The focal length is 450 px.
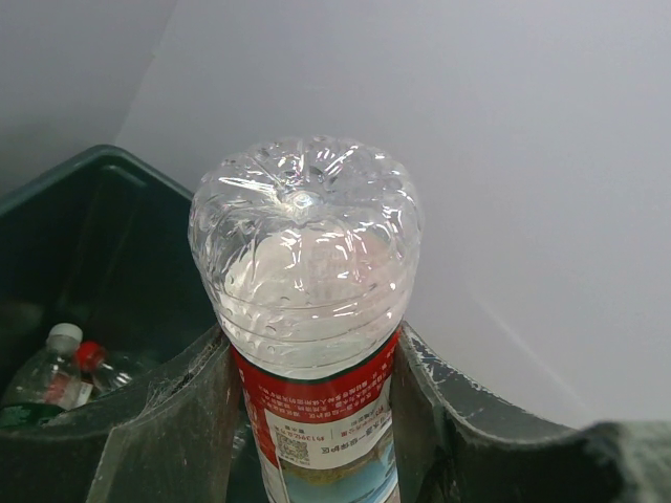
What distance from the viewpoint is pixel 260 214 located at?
0.328 ft

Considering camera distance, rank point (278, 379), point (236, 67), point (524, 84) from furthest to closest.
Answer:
1. point (236, 67)
2. point (524, 84)
3. point (278, 379)

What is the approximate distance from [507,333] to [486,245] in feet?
0.33

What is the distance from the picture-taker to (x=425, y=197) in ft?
1.36

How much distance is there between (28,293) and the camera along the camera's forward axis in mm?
403

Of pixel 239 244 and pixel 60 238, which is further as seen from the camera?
pixel 60 238

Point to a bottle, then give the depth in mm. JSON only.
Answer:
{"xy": [307, 262], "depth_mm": 94}

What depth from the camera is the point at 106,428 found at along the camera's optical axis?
65mm

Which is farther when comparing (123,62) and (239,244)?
(123,62)

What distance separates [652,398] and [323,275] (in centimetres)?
48.8

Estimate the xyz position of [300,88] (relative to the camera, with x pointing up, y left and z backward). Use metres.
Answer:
(0.147, 0.032, -0.407)

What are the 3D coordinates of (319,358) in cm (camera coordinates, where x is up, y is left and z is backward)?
(-2.4, 0.4, -10.0)

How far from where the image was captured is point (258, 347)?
0.10 metres

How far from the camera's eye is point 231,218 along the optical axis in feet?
0.33

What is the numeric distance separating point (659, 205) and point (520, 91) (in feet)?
0.48

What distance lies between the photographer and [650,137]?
34.3 cm

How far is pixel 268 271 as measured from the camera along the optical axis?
3.71 inches

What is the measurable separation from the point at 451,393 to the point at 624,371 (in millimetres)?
441
